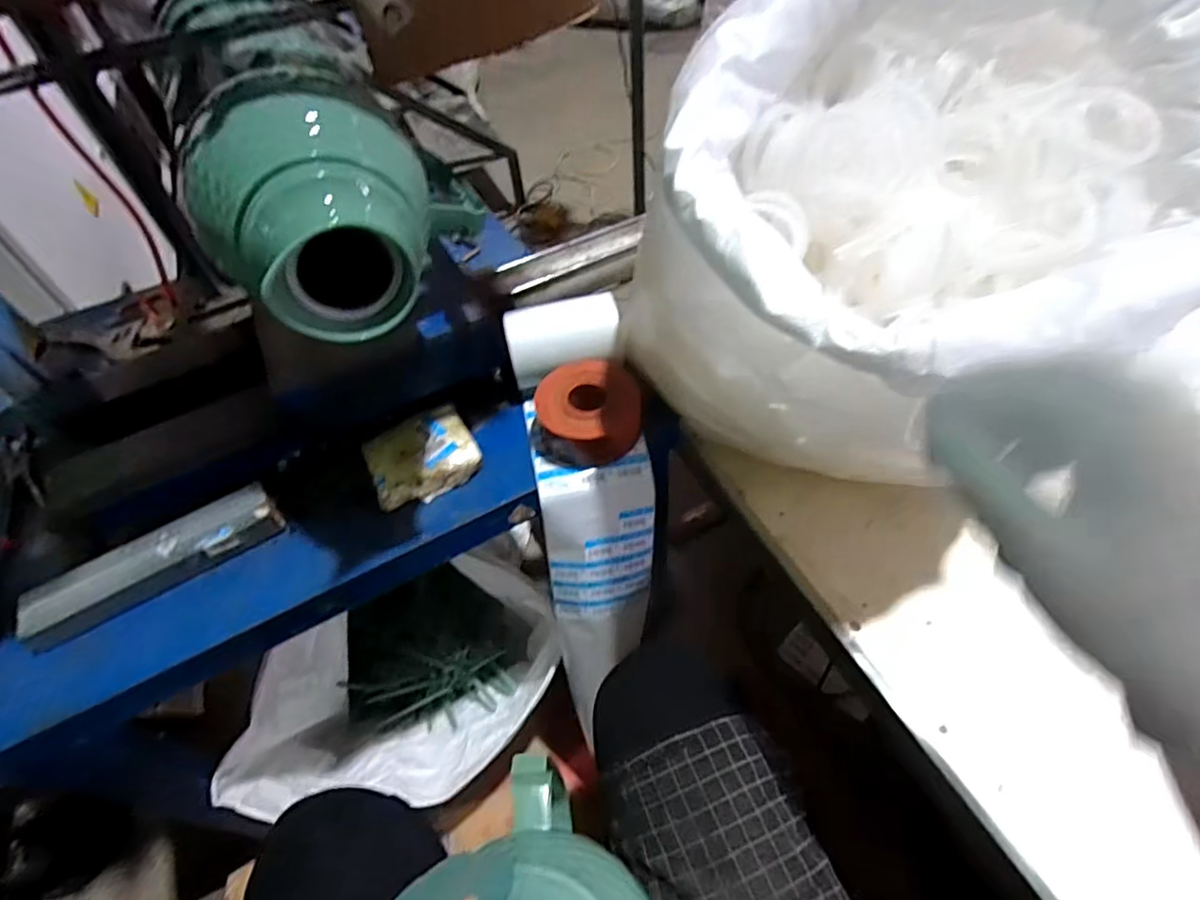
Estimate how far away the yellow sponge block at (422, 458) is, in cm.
58.0
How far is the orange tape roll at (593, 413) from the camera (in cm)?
58.7
